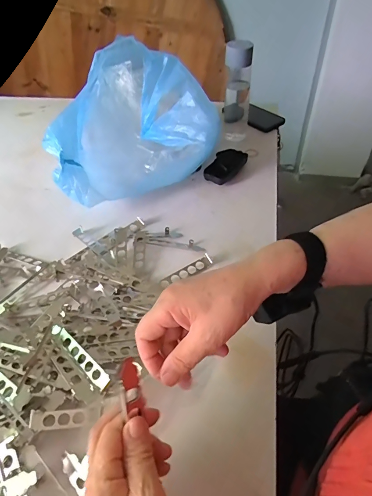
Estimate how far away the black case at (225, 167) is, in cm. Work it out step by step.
Edges: (237, 150), (213, 182)
Actual size ≈ 8.4 cm
Size in pixels = √((237 − 213)² + (182 − 150)²) = 40 px
Focal length ≈ 330 px
Depth = focal length × actual size ÷ size in pixels = 330 × 8.4 ÷ 40 = 69.3 cm
